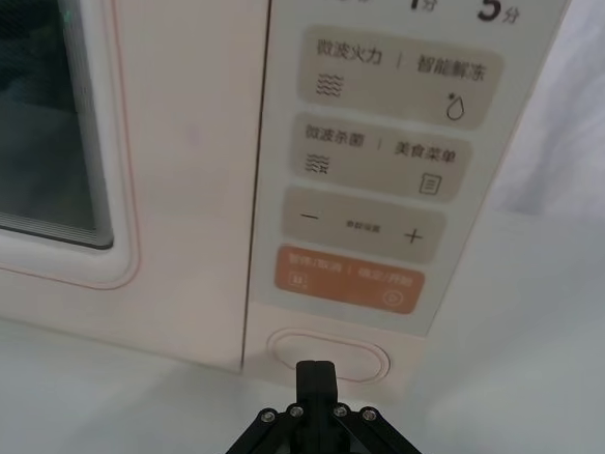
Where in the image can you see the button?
(328,353)

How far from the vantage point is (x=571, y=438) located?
220 mm

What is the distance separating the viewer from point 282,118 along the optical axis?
13.4cm

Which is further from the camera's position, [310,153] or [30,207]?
[30,207]

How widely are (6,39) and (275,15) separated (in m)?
0.098

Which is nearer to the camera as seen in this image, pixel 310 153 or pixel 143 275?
pixel 310 153

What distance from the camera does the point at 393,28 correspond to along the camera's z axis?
0.378 ft

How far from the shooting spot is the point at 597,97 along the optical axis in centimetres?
43.5

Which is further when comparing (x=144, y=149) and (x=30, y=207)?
(x=30, y=207)

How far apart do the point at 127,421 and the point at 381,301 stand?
134 mm

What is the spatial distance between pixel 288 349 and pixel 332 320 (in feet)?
0.097

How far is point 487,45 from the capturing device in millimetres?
114

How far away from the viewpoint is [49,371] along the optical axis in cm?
20.6

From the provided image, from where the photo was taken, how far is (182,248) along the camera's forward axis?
0.170m

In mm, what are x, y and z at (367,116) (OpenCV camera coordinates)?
(20, -35, 129)

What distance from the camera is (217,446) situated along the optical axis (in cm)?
18.8

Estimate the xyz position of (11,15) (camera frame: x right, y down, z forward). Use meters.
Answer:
(-0.098, -0.071, 0.135)

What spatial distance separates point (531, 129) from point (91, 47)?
465 millimetres
